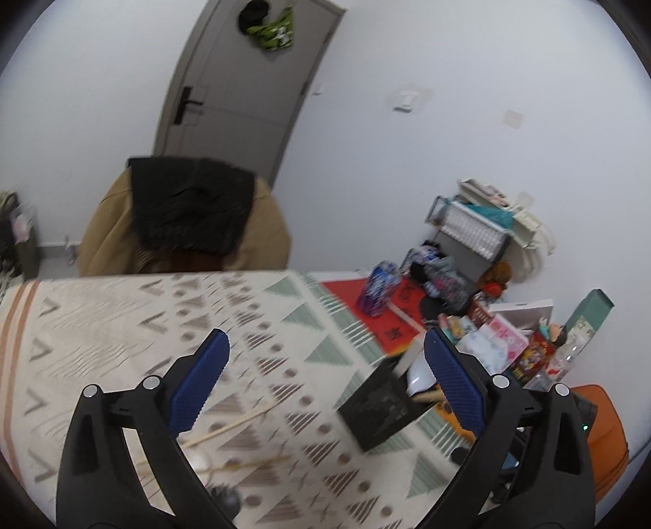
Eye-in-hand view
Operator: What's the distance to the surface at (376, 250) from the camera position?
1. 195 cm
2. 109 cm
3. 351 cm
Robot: 2
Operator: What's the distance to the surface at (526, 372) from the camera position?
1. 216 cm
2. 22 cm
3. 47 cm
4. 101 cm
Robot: 3
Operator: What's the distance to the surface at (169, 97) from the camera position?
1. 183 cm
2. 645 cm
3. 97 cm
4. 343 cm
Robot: 3
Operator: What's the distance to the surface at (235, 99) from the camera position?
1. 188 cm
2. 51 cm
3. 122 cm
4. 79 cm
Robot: 3
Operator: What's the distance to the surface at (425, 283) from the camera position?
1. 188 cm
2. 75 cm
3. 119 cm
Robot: 2
